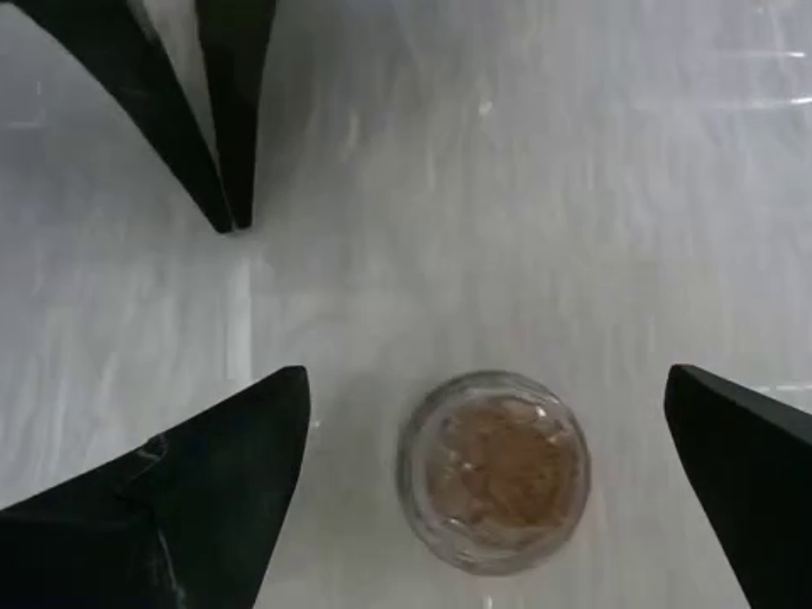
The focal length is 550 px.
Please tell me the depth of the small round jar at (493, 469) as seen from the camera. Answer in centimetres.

about 16.0 centimetres

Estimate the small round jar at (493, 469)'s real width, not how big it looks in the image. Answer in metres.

about 0.057 metres

